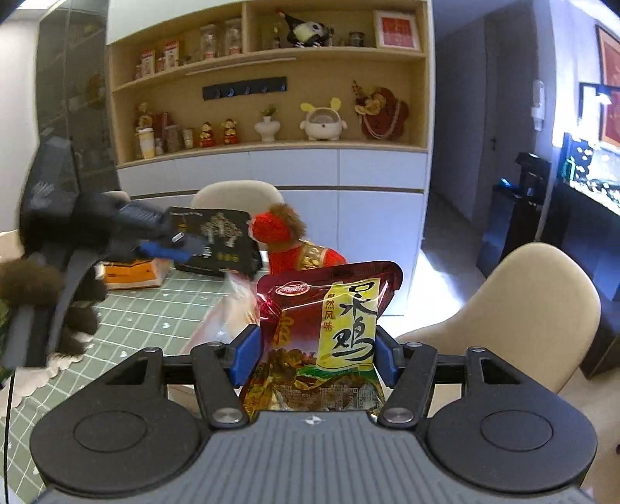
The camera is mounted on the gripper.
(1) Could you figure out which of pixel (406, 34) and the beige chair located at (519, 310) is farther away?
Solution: pixel (406, 34)
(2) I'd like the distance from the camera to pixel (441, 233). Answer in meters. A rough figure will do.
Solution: about 2.64 m
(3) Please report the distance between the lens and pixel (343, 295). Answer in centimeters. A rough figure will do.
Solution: about 12 cm
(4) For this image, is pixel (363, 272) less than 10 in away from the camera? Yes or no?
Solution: yes
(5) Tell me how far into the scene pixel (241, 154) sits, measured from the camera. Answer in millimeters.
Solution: about 1281 mm
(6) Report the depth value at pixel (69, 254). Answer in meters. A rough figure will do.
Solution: about 0.16 m
